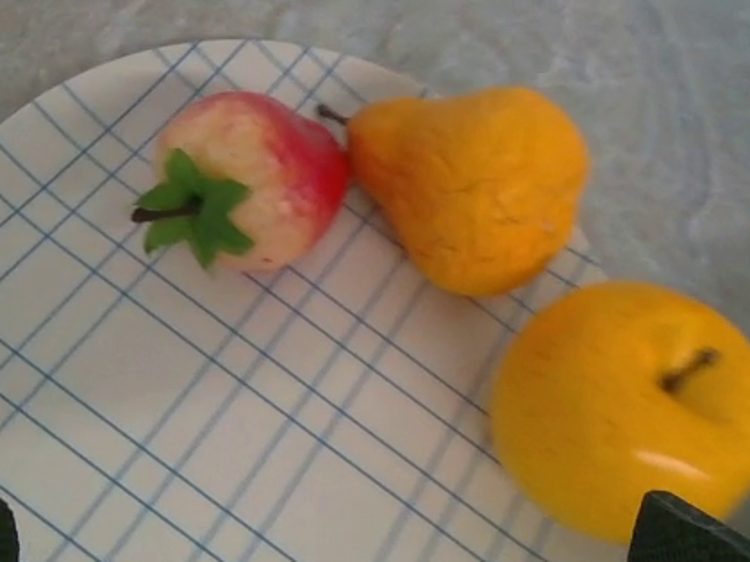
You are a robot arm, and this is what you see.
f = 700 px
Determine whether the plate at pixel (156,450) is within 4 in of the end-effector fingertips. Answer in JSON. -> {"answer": false}
